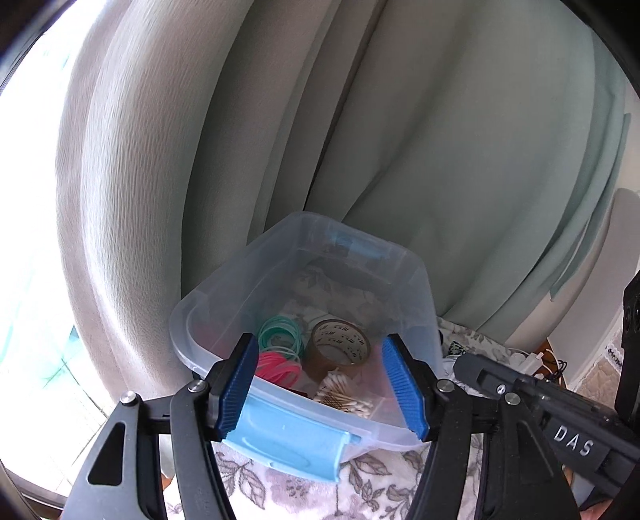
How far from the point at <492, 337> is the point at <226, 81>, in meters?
0.681
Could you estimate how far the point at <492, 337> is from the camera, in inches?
19.2
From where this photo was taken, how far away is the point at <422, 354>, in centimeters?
19.6
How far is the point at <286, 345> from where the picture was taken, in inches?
12.3
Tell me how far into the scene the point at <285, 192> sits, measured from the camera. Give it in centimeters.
39.1
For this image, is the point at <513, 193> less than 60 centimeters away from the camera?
Yes.
